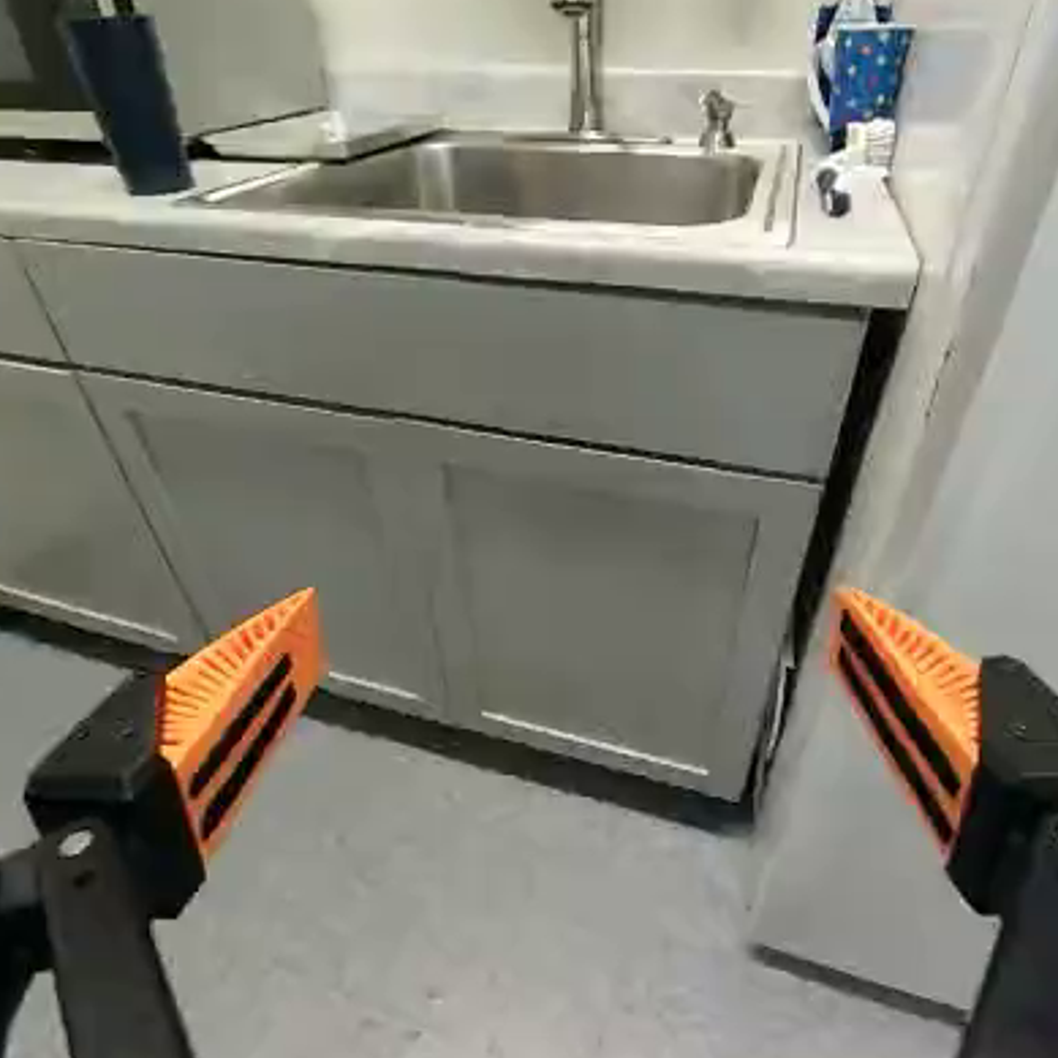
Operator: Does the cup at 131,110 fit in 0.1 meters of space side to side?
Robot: Yes.
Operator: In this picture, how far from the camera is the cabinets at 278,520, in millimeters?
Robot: Approx. 811 millimeters.
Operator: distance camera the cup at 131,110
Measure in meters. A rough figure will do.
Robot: Approx. 0.64 meters.
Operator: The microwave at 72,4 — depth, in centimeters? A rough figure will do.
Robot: Approx. 72 centimeters.
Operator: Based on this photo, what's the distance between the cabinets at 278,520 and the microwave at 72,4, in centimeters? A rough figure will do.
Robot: Approx. 64 centimeters.
